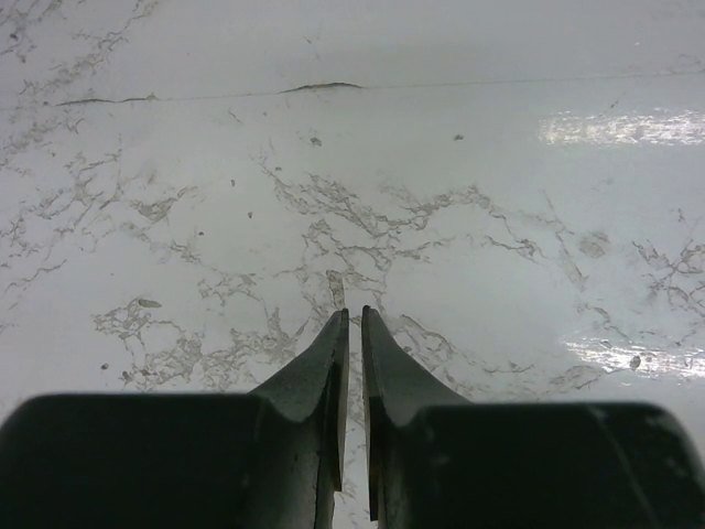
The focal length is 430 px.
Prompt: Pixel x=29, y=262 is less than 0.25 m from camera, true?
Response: no

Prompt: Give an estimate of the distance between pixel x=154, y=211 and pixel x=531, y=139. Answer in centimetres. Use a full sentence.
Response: The Euclidean distance from pixel x=154, y=211 to pixel x=531, y=139 measures 23.2 cm.

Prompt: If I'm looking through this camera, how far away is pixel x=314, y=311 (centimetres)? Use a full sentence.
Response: The camera sees pixel x=314, y=311 at a depth of 25.3 cm.

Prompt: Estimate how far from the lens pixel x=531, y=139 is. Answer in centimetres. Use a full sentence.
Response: The z-distance from the camera to pixel x=531, y=139 is 21.2 cm.

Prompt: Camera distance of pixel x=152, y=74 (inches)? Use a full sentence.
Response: Relative to the camera, pixel x=152, y=74 sits at a depth of 10.9 in.

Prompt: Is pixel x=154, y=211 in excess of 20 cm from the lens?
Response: yes

